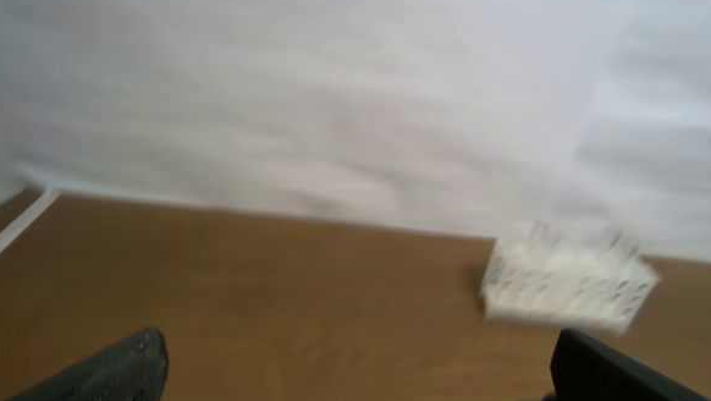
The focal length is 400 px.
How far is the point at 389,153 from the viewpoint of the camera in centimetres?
59.7

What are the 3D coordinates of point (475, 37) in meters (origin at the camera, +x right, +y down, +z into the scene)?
(0.155, -0.210, 0.510)

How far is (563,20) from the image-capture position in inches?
19.52

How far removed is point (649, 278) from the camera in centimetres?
46.1

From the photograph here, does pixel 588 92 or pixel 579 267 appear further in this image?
pixel 588 92

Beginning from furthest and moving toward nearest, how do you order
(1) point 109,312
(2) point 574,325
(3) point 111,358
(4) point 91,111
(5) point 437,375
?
(4) point 91,111 → (2) point 574,325 → (1) point 109,312 → (5) point 437,375 → (3) point 111,358

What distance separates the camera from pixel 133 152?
62.0cm

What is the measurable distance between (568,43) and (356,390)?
0.49 m

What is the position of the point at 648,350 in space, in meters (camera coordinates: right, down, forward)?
(0.359, 0.183, 0.474)

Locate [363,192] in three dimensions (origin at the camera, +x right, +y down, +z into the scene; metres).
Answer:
(0.013, -0.013, 0.633)

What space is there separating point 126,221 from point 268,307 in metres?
0.29

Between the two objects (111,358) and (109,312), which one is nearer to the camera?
(111,358)

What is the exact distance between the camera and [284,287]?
0.51 metres

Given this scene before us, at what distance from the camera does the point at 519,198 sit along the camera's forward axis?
0.62 metres

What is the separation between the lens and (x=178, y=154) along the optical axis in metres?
0.62

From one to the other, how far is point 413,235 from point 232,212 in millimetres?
302

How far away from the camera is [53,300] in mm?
458

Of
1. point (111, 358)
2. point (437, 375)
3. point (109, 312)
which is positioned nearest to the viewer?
point (111, 358)

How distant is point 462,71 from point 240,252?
0.40 m

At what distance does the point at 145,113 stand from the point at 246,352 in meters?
0.39

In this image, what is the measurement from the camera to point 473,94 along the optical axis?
0.55 metres

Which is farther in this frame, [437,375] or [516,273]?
[516,273]

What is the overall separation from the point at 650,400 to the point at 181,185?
0.67 meters
